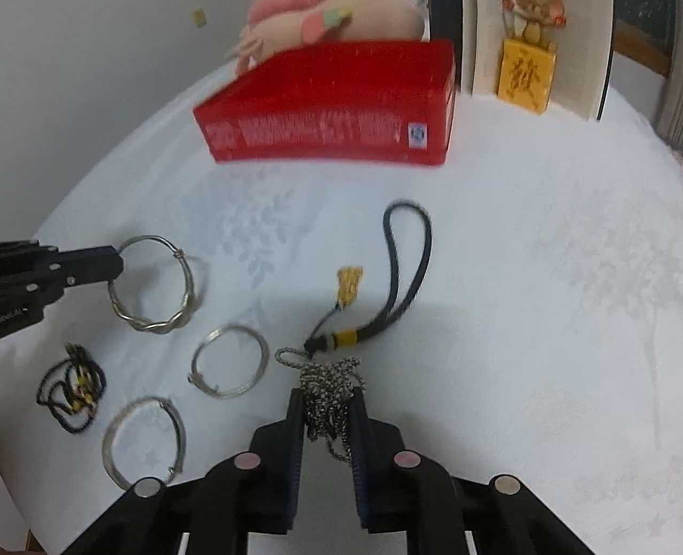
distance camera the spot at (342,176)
0.269m.
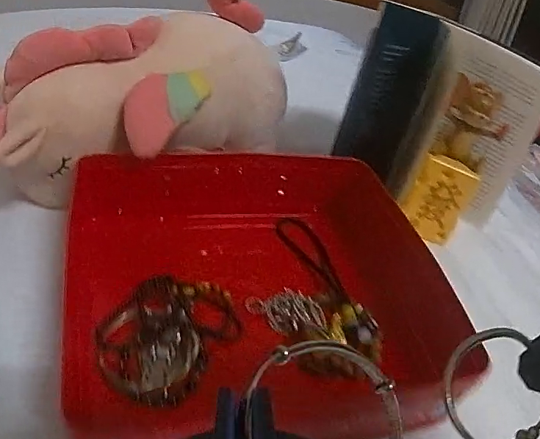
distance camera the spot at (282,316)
0.325m.
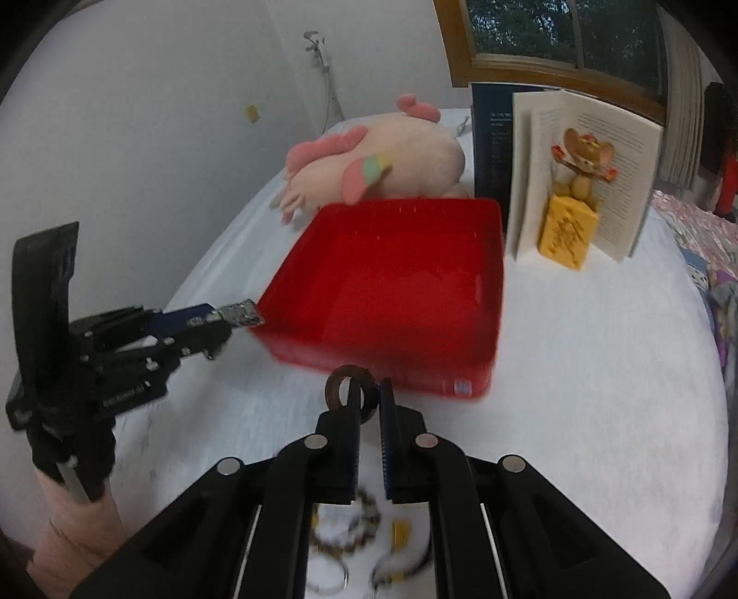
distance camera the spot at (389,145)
0.343m.
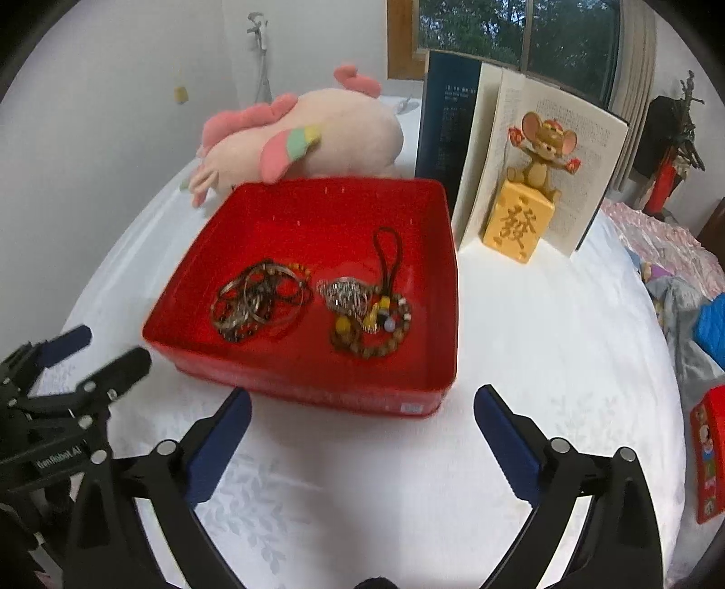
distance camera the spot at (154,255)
0.347m.
